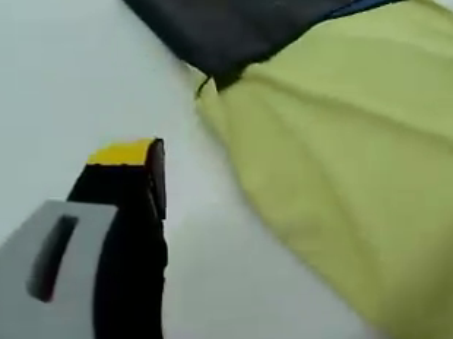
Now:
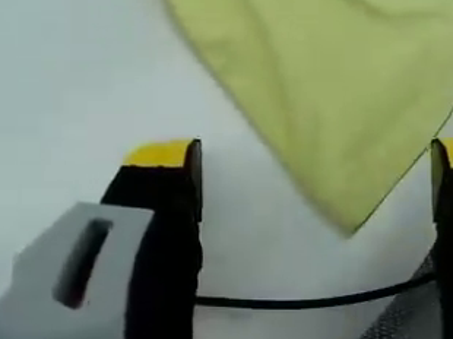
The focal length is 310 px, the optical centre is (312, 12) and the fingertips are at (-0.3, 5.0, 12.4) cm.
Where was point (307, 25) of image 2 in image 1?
[384, 184]
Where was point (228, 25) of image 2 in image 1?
[306, 200]
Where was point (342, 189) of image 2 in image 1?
[423, 327]
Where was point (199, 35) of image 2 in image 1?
[278, 216]
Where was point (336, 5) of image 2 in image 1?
[410, 148]
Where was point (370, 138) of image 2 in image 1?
[449, 284]
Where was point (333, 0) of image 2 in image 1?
[406, 144]
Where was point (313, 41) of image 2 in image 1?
[392, 202]
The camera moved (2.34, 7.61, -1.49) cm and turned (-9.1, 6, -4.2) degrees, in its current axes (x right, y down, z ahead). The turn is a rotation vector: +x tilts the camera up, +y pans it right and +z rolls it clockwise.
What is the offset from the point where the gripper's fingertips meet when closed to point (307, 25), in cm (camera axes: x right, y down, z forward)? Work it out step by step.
Same point in image 1: (384, 184)
Lens distortion: too large to triangulate
Depth by eye ~ 21.0 cm
Right of the camera = (x - centre x) * depth / focal length = (307 - 312) * 21.0 / 310 = -0.3 cm
Down from the camera = (y - centre y) * depth / focal length = (25 - 12) * 21.0 / 310 = 0.9 cm
From the fingertips = (right, down, depth) - fingertips = (-0.3, 0.9, 21.0) - (-0.3, 5.0, 12.4) = (0.0, -4.1, 8.6) cm
Would the fingertips close on that exact spot? no
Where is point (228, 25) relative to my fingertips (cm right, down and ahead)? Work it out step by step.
Same point in image 1: (306, 200)
Lens distortion: too large to triangulate
Depth by eye ~ 18.5 cm
Right of the camera = (x - centre x) * depth / focal length = (228 - 312) * 18.5 / 310 = -5.0 cm
Down from the camera = (y - centre y) * depth / focal length = (25 - 12) * 18.5 / 310 = 0.8 cm
From the fingertips = (right, down, depth) - fingertips = (-5.0, 0.8, 18.5) - (-0.3, 5.0, 12.4) = (-4.7, -4.2, 6.1) cm
Would the fingertips close on that exact spot? no
